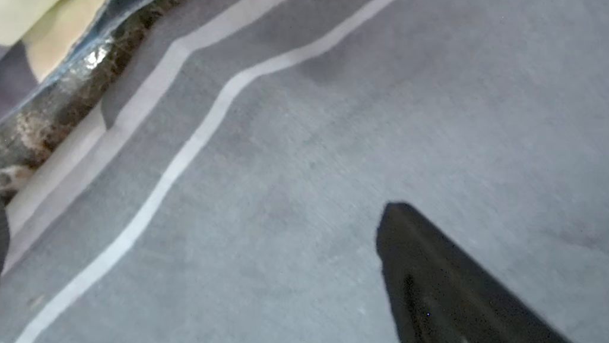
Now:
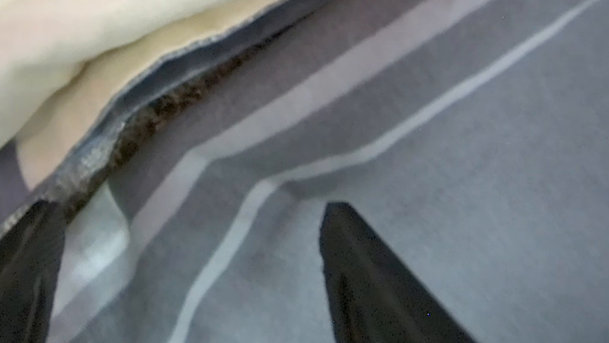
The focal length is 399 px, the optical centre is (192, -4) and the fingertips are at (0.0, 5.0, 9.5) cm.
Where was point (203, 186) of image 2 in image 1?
[187, 74]
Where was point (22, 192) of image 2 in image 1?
[32, 84]
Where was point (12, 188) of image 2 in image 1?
[24, 81]
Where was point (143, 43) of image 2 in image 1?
out of view
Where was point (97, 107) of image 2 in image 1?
[93, 8]
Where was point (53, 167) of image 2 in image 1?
[58, 62]
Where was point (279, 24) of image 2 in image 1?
out of view
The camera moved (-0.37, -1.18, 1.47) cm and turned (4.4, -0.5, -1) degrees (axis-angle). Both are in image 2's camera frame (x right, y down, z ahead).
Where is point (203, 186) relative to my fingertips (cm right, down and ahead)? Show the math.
Match in image 1: (187, 74)
Lens distortion: small, but non-square pixels can throw off triangulation
Estimated depth ≈ 8.9 cm
Right of the camera ≈ 0.2 cm
Down from the camera ≈ 4.0 cm
From the fingertips = (right, down, depth) - fingertips = (0.2, 4.0, 8.9) - (0.0, 5.0, 9.5) = (0.2, -1.0, -0.6) cm
Would the fingertips close on that exact spot? maybe
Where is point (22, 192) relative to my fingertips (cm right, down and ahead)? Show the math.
Match in image 1: (32, 84)
Lens distortion: small
With the camera's turn undone = (32, 84) rotated by (-4.4, 0.5, 1) degrees = (31, 114)
Shift in y = 114 - 192 = -78 px
Pixels from centre = 114 - (-4) = 118 px
Depth = (focal length · move down - pixels from centre · move ahead) / shift = (399 · (-1.18) - 118 · 1.47) / (-78) = (-470.82 - 173.46) / (-78) = -644.28 / (-78) = 8.3 cm
Right of the camera ≈ -3.5 cm
Down from the camera ≈ 3.8 cm
From the fingertips = (right, down, depth) - fingertips = (-3.5, 3.8, 8.3) - (0.0, 5.0, 9.5) = (-3.5, -1.2, -1.2) cm
Would the fingertips close on that exact spot? maybe
